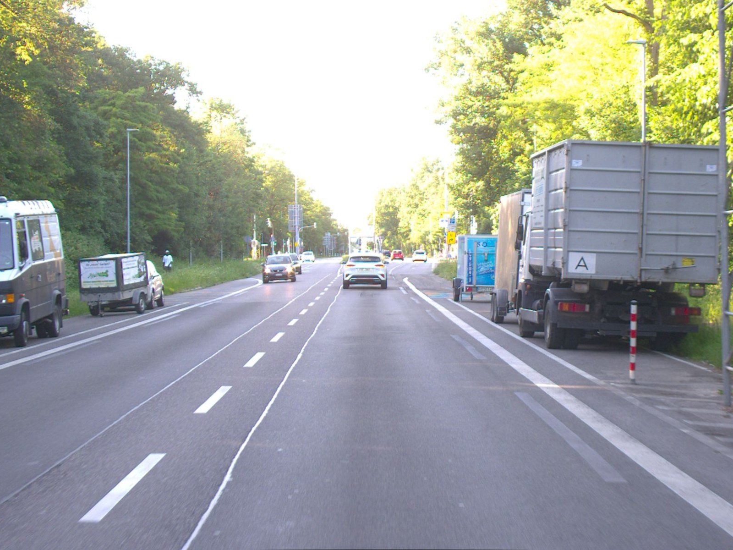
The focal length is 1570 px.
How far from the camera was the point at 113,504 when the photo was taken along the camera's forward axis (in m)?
9.42

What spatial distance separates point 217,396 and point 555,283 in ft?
42.2

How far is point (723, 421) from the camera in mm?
14458

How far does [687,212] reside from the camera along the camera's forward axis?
76.0 ft

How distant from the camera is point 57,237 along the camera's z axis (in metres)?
30.4

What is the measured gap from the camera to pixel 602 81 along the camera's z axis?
67238mm

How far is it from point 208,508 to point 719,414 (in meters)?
7.17

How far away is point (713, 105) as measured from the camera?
38.8 m

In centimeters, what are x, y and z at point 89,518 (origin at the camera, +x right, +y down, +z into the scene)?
(-158, 137, 896)

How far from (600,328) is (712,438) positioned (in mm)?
11933

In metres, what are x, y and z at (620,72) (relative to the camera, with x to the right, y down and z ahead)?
(12.15, -9.63, 74.93)

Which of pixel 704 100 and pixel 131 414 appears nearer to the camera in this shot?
pixel 131 414

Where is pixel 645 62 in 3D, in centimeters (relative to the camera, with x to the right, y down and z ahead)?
(1301, -984, 7292)

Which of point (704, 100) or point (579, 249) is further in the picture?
point (704, 100)

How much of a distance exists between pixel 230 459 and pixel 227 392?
5446mm

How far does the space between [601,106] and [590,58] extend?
412 inches

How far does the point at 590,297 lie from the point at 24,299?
982cm

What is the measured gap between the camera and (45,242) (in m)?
29.1

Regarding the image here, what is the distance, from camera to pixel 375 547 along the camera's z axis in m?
8.09

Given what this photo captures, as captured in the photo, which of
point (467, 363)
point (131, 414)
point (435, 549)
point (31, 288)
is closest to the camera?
point (435, 549)

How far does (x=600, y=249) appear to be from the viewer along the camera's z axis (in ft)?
76.1

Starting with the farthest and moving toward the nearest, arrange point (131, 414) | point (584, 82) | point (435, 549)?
point (584, 82)
point (131, 414)
point (435, 549)

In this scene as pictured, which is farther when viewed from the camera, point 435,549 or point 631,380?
point 631,380
